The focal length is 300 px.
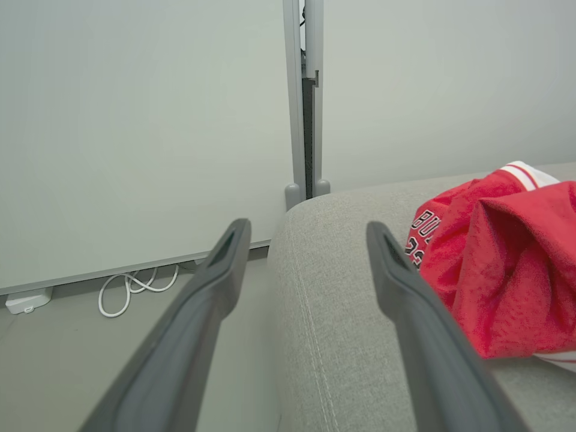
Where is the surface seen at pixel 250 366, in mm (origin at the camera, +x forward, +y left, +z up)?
(590, 75, -300)

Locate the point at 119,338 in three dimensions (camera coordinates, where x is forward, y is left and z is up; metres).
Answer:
(0.670, 0.373, -0.271)

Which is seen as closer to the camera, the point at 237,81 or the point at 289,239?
the point at 289,239

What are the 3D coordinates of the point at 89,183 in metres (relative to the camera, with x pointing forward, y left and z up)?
(0.629, 0.411, 0.068)

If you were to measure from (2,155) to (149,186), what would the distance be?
0.855 ft

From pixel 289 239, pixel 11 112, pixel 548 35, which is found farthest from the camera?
pixel 548 35

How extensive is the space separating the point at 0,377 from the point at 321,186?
798 millimetres

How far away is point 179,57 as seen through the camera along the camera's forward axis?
54.1cm

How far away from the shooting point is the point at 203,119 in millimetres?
606

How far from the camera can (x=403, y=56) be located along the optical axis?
23.71 inches

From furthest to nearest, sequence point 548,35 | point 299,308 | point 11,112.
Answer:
point 548,35, point 11,112, point 299,308

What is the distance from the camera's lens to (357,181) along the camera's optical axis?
0.758 metres

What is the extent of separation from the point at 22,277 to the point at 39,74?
481mm

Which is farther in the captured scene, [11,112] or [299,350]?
[11,112]

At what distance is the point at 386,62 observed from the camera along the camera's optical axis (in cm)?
60.4

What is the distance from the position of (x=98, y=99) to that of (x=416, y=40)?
2.093ft

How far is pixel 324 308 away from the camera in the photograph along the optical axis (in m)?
0.281

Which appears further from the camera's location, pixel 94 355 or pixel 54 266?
pixel 54 266

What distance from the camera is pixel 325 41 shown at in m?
0.566

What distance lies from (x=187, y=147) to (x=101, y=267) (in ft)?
1.255

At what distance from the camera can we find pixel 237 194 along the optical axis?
71.1 centimetres

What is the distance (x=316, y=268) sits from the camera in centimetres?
32.6

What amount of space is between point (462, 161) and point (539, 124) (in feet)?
0.808
